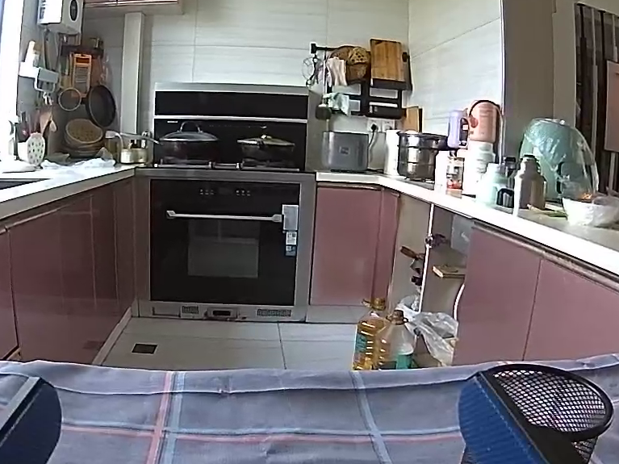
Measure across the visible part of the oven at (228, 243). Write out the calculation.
Real size ≈ 82.5 cm
Endpoints: (149, 243), (310, 245)
Size in pixels = √((310 - 149)² + (245 - 243)²) = 161 px
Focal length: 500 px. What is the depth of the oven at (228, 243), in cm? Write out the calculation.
Distance from the camera = focal length · real size / size in pixels = 500 · 82.5 / 161 = 256.2 cm
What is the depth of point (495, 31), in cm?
176.0
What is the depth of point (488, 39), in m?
1.827
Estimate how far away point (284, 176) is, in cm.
245.6
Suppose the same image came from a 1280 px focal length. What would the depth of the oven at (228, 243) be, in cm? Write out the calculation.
Distance from the camera = focal length · real size / size in pixels = 1280 · 82.5 / 161 = 655.9 cm
